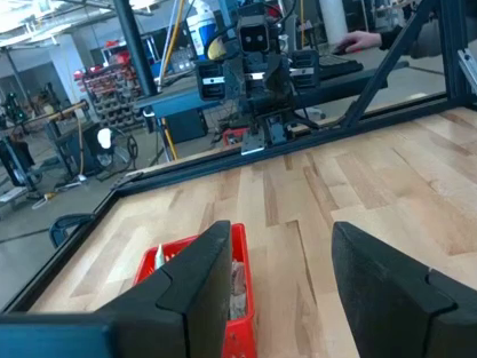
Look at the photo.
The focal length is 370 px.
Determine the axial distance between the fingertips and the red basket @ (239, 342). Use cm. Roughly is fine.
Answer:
Approximately 13 centimetres
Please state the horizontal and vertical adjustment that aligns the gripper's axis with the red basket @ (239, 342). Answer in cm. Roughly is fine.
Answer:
2 centimetres left, 16 centimetres down
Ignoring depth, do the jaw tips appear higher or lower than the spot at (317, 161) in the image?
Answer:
Lower
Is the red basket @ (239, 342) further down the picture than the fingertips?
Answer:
Yes
